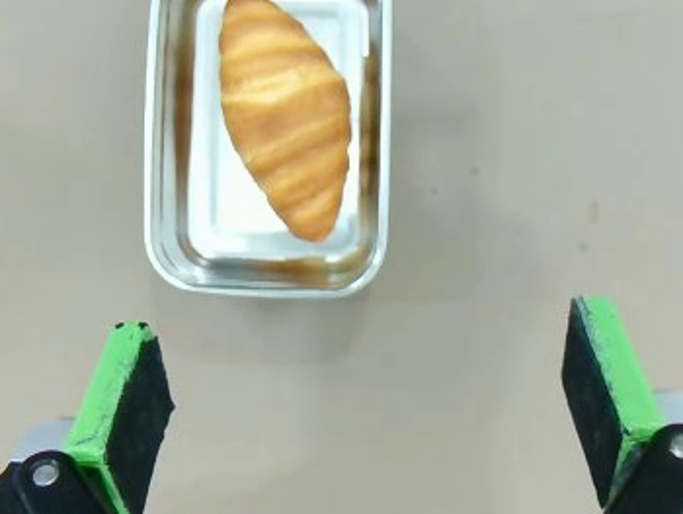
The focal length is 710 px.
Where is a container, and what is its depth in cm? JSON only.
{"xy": [215, 237], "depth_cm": 41.6}
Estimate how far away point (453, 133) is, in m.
0.416
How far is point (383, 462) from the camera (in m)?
0.415
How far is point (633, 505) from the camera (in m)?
0.080
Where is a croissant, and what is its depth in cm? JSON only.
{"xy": [283, 94], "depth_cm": 36.5}
